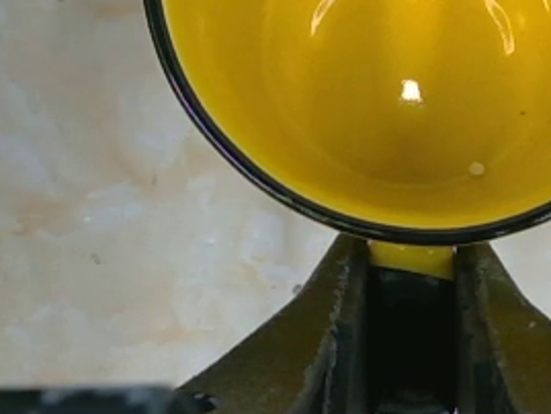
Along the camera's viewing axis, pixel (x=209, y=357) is 26 centimeters out.
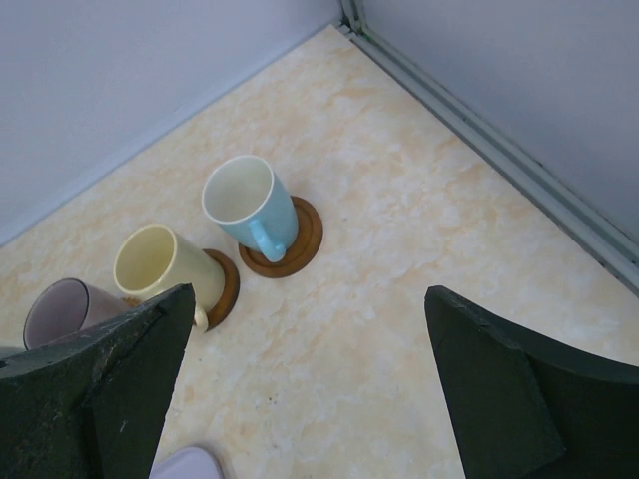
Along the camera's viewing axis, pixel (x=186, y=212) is 56 centimeters out.
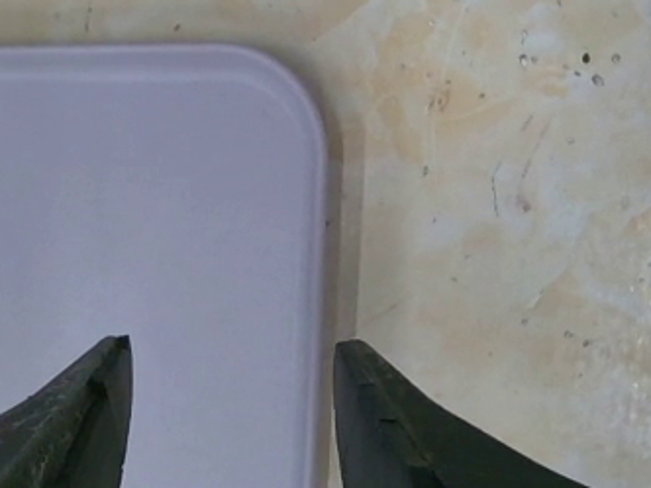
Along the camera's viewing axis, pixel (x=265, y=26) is 24 centimeters out.
